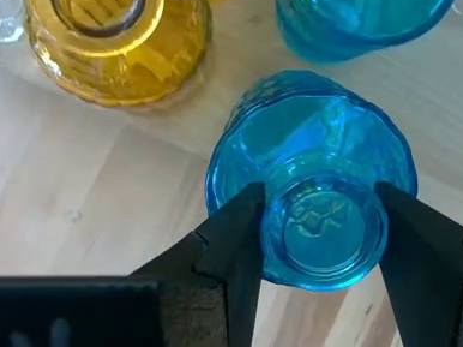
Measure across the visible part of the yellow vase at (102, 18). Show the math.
True span ≈ 5.4 cm
Edge pixels: (28, 18), (210, 18)
Span in the image = 210 - 28 = 182 px
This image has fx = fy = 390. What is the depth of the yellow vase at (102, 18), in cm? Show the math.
Distance from the camera = focal length * true span / span in the image = 390 * 5.4 / 182 = 11.6 cm
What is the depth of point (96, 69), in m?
0.115
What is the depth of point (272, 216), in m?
0.092
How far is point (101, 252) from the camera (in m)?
0.236
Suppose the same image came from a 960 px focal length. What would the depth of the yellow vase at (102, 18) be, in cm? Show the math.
Distance from the camera = focal length * true span / span in the image = 960 * 5.4 / 182 = 28.5 cm
